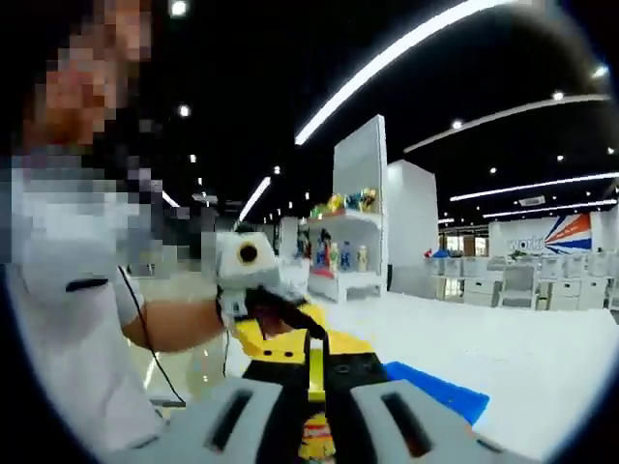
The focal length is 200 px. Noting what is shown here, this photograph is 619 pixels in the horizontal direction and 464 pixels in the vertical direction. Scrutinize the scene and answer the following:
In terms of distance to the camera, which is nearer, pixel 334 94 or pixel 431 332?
pixel 431 332

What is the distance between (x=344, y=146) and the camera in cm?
184.1

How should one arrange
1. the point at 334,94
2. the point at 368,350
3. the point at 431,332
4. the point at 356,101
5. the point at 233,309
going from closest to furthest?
the point at 368,350 → the point at 233,309 → the point at 431,332 → the point at 334,94 → the point at 356,101

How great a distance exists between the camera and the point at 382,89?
1.982 m

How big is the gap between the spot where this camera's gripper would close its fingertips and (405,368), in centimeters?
31.2

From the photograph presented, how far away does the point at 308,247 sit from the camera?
1.656 meters

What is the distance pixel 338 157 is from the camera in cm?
192.2

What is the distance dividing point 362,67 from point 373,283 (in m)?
1.809

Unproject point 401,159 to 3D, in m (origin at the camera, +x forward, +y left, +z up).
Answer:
(3.085, -1.370, 1.245)

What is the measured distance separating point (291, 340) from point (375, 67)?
77.36 inches

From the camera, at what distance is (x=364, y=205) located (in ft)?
4.435

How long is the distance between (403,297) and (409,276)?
116.1 cm

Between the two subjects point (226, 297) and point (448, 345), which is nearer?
point (226, 297)

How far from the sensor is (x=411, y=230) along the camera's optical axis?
9.266 feet

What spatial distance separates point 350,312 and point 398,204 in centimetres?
227.7

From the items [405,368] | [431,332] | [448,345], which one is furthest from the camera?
[431,332]

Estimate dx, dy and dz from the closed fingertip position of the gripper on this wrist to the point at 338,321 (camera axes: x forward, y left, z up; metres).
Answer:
(0.680, -0.067, -0.322)

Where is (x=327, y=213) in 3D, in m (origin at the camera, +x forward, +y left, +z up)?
(1.464, -0.050, 0.142)

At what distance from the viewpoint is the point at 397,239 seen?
107.35 inches

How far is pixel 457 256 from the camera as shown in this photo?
2.232 metres

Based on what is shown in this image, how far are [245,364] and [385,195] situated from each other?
1.302 metres

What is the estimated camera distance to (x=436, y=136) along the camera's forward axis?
7.924 feet

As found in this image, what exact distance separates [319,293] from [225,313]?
1.186 metres

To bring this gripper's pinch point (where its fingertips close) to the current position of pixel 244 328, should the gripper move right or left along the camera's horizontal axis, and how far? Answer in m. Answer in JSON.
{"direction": "left", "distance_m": 0.092}

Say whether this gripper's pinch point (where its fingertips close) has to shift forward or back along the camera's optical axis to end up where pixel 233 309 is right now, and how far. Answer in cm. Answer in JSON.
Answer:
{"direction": "forward", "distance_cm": 8.0}

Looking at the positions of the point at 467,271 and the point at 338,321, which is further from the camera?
the point at 467,271

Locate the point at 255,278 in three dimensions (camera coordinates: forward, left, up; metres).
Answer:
(0.244, 0.082, -0.058)
